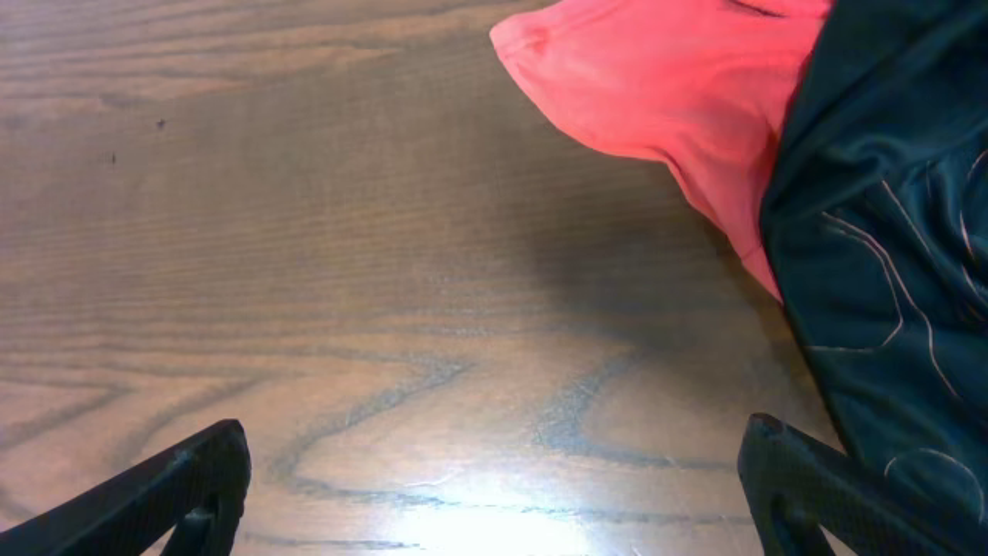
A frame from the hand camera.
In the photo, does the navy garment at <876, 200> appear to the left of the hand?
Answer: No
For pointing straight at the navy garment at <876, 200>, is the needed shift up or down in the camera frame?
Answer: Up
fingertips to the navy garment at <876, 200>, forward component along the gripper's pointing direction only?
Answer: About 12.3 centimetres
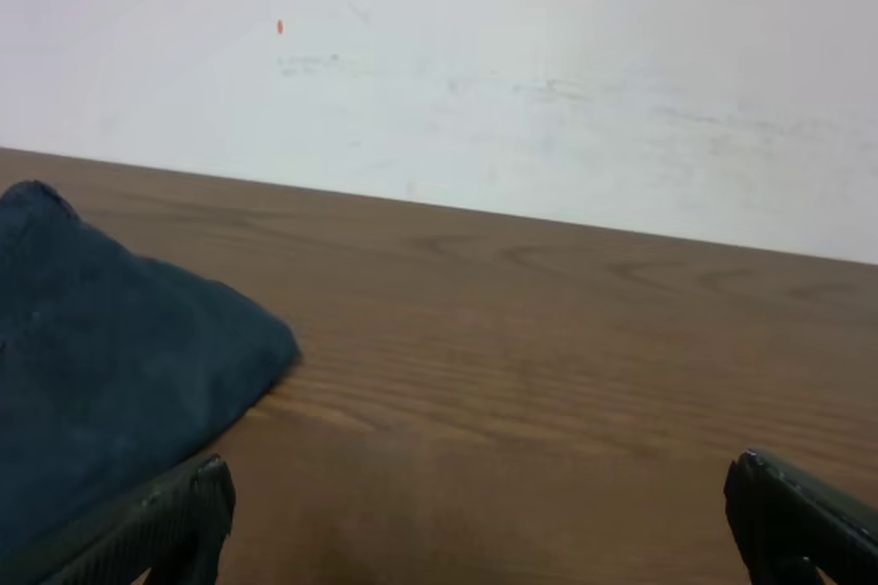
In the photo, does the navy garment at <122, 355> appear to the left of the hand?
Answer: Yes
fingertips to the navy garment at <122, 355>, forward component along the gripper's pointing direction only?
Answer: About 16.8 centimetres
